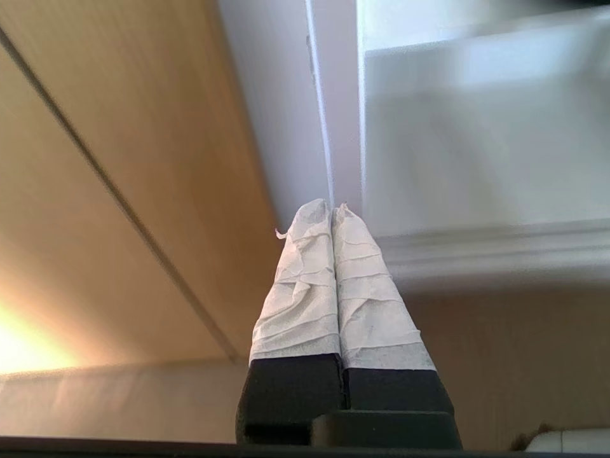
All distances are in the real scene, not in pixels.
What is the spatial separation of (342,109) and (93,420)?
783 millimetres

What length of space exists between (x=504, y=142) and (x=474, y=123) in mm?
94

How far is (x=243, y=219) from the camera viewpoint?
48.0 centimetres

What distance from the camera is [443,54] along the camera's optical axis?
1.12 metres

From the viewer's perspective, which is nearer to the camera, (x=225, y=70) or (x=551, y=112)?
(x=225, y=70)

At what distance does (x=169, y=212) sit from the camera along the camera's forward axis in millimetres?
462

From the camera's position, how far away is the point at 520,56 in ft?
3.71

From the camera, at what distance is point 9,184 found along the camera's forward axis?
414mm

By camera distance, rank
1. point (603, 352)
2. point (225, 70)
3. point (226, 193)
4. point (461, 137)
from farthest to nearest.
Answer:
point (461, 137)
point (603, 352)
point (226, 193)
point (225, 70)

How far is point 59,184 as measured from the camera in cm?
41.7

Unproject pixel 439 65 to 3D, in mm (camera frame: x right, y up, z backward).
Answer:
(358, 438, -1139)

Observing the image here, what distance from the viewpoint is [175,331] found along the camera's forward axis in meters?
0.72

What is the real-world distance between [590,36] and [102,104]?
1.20 m

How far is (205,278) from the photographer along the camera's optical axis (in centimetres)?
58.4

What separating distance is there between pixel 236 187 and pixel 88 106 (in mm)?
155

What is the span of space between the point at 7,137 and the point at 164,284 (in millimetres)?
285

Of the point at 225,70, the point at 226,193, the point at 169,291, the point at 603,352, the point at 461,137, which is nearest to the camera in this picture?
the point at 225,70

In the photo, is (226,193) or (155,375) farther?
(155,375)

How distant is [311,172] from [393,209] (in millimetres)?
424

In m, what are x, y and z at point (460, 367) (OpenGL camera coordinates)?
(0.298, -0.269, -0.815)

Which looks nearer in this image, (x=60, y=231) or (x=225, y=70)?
(x=225, y=70)

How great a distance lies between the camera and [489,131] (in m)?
1.08

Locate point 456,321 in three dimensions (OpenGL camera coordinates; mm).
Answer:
(310, -190, -869)
